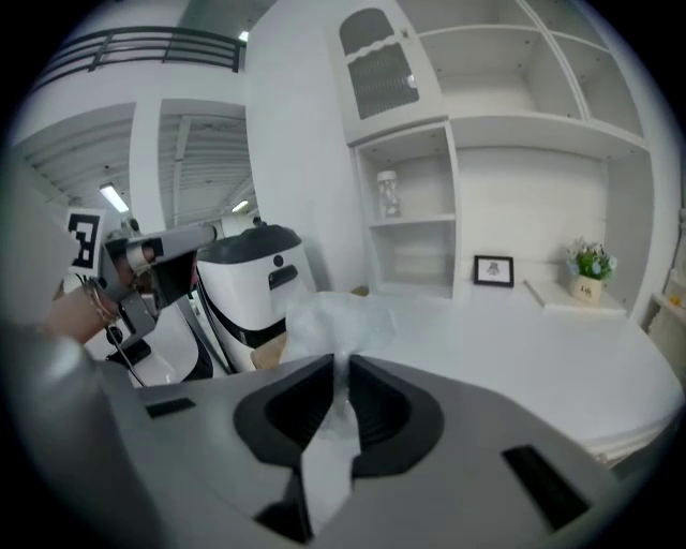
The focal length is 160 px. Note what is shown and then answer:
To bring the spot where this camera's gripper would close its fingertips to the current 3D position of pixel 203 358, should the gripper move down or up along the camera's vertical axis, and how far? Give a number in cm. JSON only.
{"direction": "down", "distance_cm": 29.4}

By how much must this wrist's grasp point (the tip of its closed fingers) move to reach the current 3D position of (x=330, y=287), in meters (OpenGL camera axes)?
(-0.094, -0.030, -0.966)

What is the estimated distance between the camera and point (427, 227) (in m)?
0.609

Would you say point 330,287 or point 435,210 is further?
point 330,287

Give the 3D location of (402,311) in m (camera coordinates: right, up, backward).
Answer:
(0.165, -0.105, -0.451)

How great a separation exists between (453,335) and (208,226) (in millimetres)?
486

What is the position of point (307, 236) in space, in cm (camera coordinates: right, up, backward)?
(-25.6, 25.9, -103.5)

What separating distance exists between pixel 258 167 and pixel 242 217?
5395mm

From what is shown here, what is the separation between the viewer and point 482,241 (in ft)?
1.655

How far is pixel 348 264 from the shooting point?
0.914 meters

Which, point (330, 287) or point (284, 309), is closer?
point (284, 309)

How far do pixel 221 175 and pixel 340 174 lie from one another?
3.306 m

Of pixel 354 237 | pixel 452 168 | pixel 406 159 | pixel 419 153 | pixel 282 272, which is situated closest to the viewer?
pixel 452 168

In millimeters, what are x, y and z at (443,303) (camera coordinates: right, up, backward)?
(296, -86, -445)

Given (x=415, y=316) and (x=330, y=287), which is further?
(x=330, y=287)

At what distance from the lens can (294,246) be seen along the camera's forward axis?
30.56 inches

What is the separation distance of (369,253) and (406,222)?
164 mm

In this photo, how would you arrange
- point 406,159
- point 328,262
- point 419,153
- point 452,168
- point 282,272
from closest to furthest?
point 452,168
point 419,153
point 406,159
point 282,272
point 328,262

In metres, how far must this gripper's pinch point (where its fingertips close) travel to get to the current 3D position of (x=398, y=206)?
0.484

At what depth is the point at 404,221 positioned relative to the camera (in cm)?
43.9

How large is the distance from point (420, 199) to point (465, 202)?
0.576 feet

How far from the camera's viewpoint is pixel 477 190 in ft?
1.493

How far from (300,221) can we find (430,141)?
0.855 metres

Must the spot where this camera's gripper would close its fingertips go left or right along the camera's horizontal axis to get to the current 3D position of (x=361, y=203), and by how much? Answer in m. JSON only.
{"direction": "right", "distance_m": 0.057}

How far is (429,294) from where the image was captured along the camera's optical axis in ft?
1.614

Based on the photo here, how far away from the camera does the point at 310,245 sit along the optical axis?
1.042 meters

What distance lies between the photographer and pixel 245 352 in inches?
24.79
